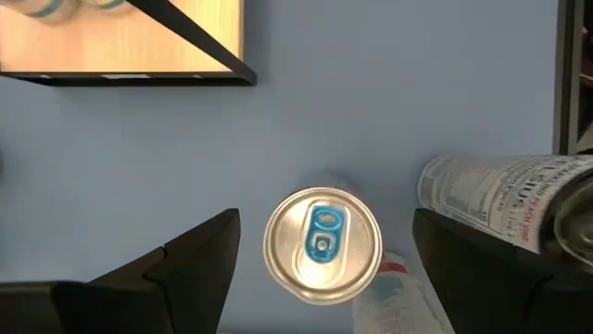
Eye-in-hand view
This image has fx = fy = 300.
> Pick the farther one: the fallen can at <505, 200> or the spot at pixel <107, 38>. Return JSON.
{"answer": "spot at pixel <107, 38>"}
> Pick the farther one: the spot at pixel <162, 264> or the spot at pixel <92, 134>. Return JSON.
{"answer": "spot at pixel <92, 134>"}
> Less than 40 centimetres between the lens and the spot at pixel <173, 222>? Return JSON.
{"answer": true}
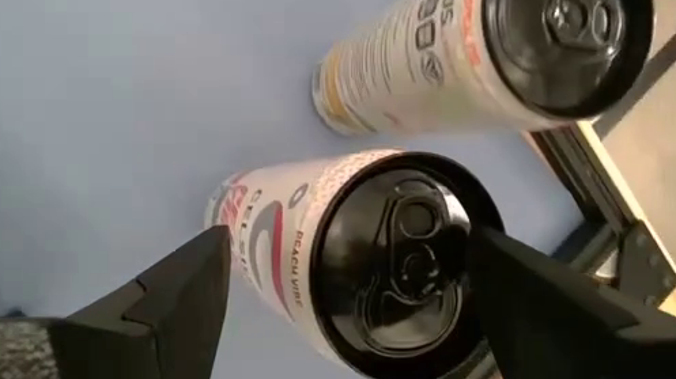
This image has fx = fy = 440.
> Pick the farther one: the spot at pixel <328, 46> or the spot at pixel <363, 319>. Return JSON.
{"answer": "spot at pixel <328, 46>"}
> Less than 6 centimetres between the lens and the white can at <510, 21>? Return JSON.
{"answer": false}
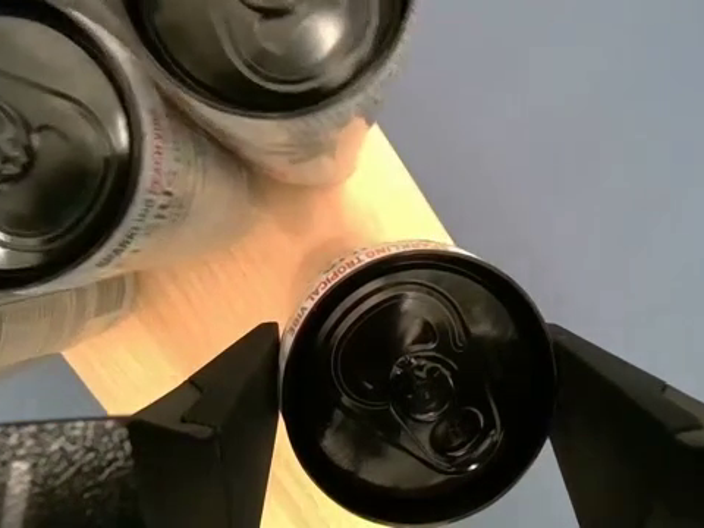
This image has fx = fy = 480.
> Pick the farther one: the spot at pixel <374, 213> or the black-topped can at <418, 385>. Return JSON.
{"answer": "spot at pixel <374, 213>"}
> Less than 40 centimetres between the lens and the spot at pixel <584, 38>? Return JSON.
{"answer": true}
